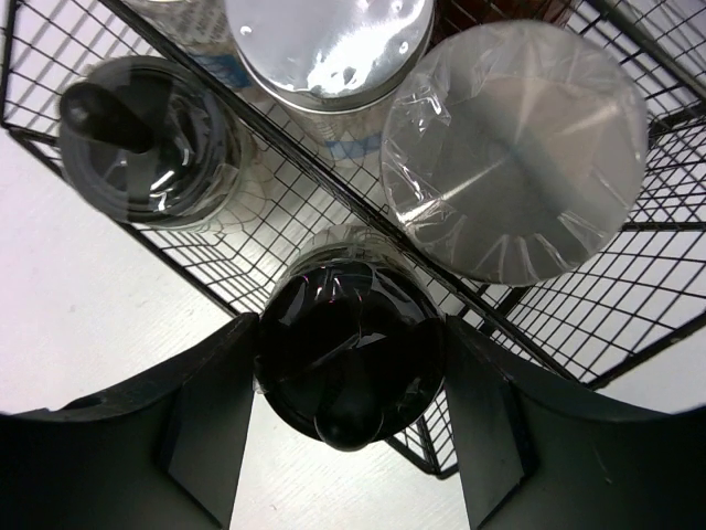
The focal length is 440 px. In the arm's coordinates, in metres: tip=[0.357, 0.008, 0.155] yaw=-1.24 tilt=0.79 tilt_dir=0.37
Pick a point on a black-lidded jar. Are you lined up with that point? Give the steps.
Black-lidded jar: pixel (352, 375)
Going straight down, the gripper lands at: (349, 324)
Error right in the picture ~ 0.003 m
Error up in the picture ~ -0.007 m
Picture right, in the arm's axes = (cos(yaw), sin(yaw)) = (cos(-1.24), sin(-1.24)) = (0.325, -0.946)
Picture up, in the arm's axes = (-sin(yaw), cos(yaw)) = (0.946, 0.325)
Move = error right * picture right + error up * picture up = 0.003 * (0.325, -0.946) + (-0.007) * (0.946, 0.325) = (-0.006, -0.005) m
New position = tip + move = (0.357, 0.008) + (-0.006, -0.005) = (0.351, 0.003) m
Distance to move = sqrt((-0.006)**2 + (-0.005)**2) = 0.008 m
Lined up (within 0.02 m)? 0.008 < 0.02, so yes
